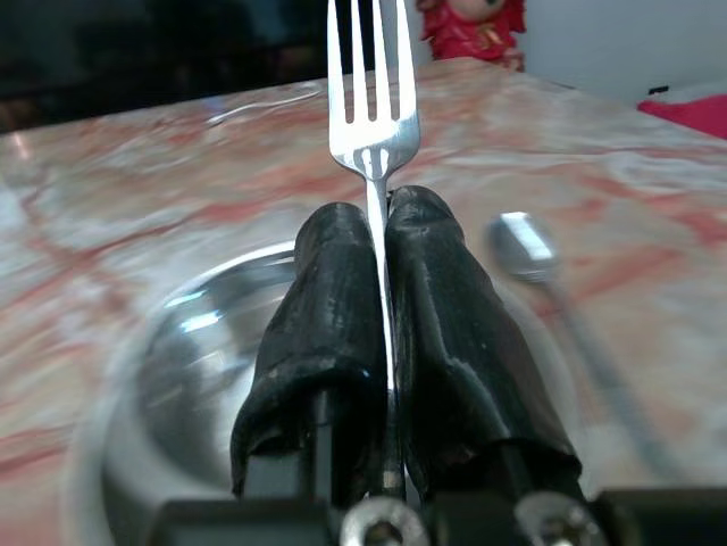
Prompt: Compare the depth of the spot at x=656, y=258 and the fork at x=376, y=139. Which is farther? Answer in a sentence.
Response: Depth comparison of the spot at x=656, y=258 and the fork at x=376, y=139: the farther is the spot at x=656, y=258.

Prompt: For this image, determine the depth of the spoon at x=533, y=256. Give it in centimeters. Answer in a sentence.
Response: Seen from the camera, the spoon at x=533, y=256 lies at a depth of 27.4 cm.

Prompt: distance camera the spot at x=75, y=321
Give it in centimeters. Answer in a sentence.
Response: The camera is separated from the spot at x=75, y=321 by 30.0 cm.

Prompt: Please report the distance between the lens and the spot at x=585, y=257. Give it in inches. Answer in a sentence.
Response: Measured from the camera, the spot at x=585, y=257 is 11.9 in away.

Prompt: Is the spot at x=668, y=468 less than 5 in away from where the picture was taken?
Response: No.

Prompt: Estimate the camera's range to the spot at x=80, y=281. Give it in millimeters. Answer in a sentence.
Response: From the viewpoint of this photo, the spot at x=80, y=281 is 343 mm away.

